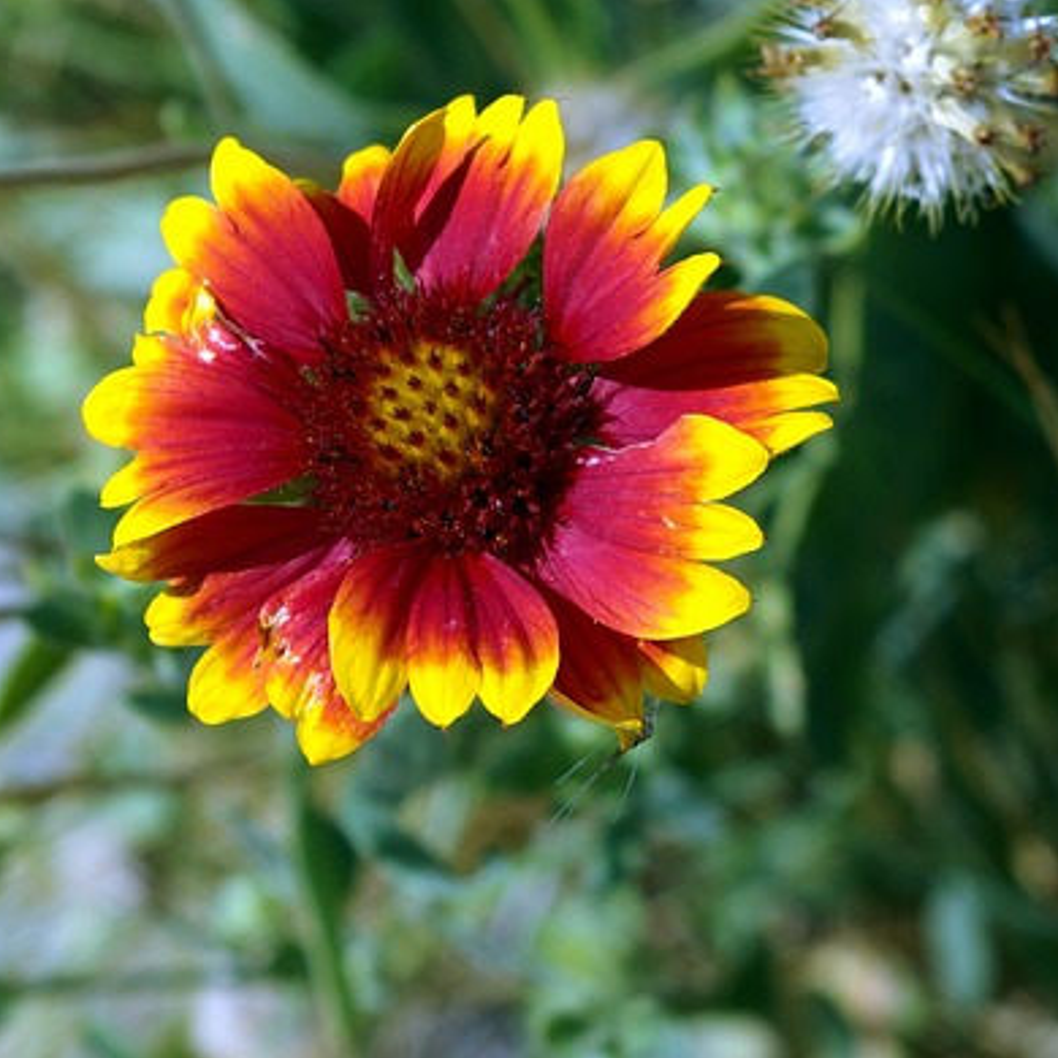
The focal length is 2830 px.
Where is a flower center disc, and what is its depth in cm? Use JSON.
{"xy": [448, 427], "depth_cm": 23.1}
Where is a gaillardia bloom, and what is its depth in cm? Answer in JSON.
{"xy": [448, 435], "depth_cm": 23.1}
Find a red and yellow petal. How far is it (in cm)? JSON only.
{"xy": [725, 373], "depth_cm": 22.0}
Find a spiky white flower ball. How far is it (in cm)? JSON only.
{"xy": [923, 66], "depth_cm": 21.8}
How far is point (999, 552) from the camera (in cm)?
35.2
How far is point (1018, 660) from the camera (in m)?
0.344
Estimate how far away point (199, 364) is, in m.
0.227
